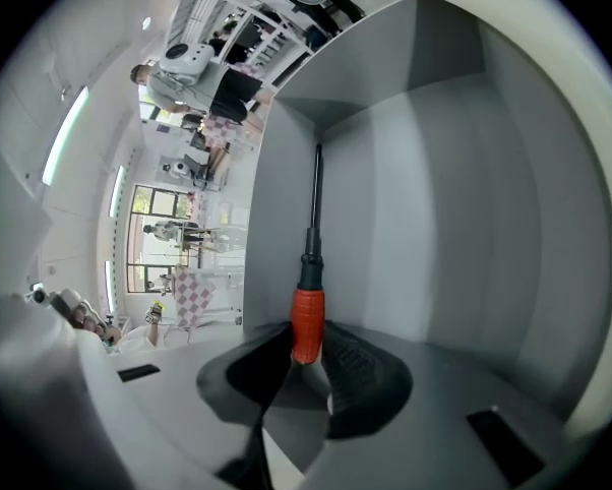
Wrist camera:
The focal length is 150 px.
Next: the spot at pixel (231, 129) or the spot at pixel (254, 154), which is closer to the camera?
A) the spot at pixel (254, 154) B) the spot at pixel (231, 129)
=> B
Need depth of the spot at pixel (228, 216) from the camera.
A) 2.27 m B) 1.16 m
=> A
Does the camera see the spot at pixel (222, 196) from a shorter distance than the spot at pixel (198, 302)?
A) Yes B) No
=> B
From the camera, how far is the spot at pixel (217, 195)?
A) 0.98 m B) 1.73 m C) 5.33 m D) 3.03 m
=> D
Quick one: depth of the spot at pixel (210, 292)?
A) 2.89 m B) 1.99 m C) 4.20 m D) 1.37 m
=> D
